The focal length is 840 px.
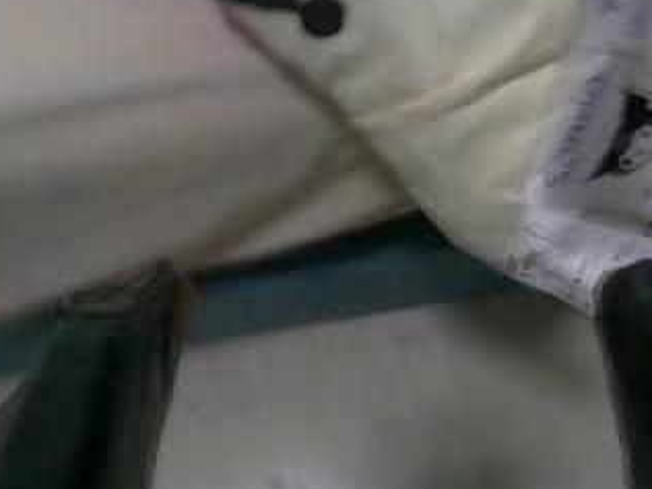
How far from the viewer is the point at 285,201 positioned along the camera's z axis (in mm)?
439

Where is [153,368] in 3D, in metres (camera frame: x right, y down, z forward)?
(-0.018, 0.013, 0.090)

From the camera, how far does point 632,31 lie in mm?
281

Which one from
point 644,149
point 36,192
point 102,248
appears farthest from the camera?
point 102,248

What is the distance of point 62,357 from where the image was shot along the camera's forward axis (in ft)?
0.259

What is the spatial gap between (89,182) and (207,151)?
59mm

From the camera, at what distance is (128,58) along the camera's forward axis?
35.6 cm

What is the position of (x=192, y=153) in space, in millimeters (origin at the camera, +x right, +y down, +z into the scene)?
(-62, -42, 386)

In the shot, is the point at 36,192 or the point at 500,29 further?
the point at 36,192

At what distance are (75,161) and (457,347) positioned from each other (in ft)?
1.518

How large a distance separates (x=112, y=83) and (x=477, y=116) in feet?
0.533

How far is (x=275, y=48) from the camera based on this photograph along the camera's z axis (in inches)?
12.71

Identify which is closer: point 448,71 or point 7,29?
point 448,71

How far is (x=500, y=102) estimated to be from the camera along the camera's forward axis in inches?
11.15

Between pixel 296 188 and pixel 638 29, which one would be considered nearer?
pixel 638 29

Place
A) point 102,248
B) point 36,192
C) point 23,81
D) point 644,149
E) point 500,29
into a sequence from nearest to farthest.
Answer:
point 500,29
point 644,149
point 23,81
point 36,192
point 102,248

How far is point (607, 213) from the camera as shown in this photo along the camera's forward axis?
316 millimetres

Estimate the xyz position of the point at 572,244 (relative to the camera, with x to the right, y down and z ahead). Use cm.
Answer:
(9.2, 0.0, 31.5)

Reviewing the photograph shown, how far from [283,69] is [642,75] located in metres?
0.144

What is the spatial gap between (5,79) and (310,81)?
133mm

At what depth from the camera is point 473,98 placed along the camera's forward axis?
28.5cm

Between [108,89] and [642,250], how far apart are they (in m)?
0.228

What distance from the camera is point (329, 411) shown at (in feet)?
2.406
